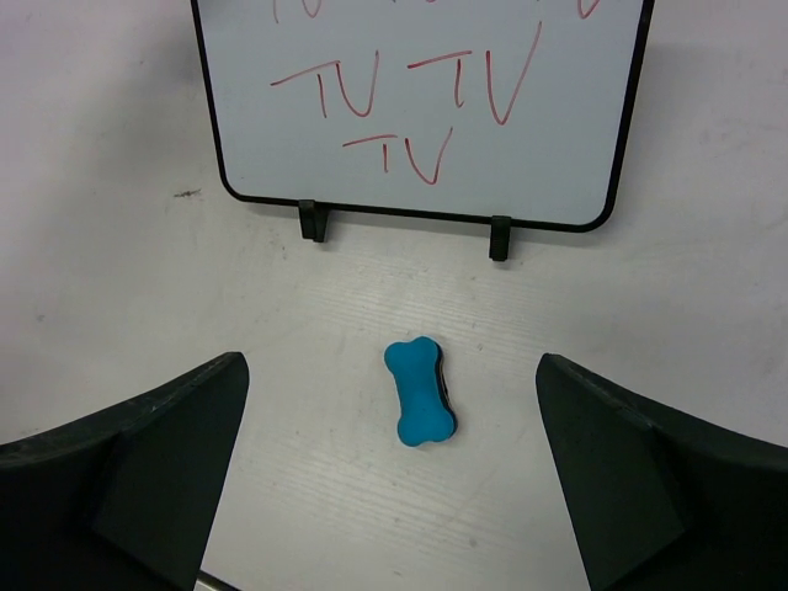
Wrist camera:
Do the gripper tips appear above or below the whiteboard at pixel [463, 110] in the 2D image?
Below.
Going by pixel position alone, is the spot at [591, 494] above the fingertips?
No.
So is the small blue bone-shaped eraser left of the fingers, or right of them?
Right.
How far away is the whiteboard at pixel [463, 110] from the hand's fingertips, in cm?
Around 21.9 cm.
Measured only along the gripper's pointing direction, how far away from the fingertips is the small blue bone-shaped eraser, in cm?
Around 6.4 cm.
